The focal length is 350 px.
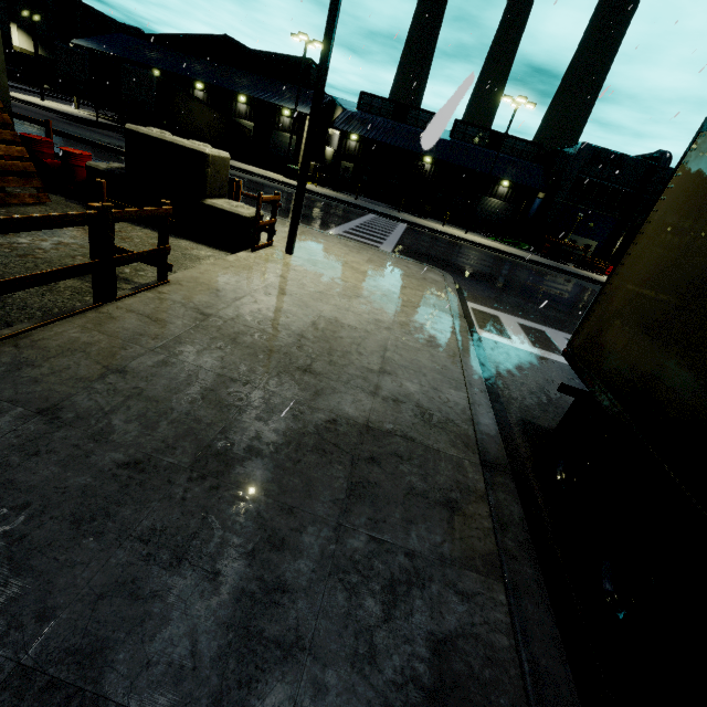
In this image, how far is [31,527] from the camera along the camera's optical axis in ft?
6.80

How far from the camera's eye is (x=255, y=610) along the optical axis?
2.01m

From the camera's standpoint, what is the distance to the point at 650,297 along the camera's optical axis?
345 cm

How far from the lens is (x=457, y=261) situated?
1748 centimetres

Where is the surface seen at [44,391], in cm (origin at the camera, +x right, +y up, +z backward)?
(-260, -32, -298)

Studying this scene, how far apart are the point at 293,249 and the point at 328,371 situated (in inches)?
214

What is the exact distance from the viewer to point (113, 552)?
2072 millimetres

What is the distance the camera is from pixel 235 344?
448cm

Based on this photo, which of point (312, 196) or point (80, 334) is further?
point (312, 196)

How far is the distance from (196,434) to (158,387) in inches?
29.8

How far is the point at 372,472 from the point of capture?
3.19 m

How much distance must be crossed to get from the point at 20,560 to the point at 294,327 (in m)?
3.87

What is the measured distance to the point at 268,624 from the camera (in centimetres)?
197

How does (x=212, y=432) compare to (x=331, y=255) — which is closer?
(x=212, y=432)

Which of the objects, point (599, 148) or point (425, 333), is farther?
point (599, 148)

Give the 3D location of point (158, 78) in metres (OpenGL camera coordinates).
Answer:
(-13.69, 19.27, -24.81)

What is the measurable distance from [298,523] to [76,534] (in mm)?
1340

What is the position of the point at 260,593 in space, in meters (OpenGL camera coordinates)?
(-0.55, -1.42, -2.09)

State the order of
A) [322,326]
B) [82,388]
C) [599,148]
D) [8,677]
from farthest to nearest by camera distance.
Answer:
[599,148]
[322,326]
[82,388]
[8,677]

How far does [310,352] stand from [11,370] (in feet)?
9.72

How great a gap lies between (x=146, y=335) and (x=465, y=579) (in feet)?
13.2

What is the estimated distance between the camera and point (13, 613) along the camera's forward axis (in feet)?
5.67

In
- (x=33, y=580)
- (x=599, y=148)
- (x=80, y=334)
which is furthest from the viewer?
(x=599, y=148)
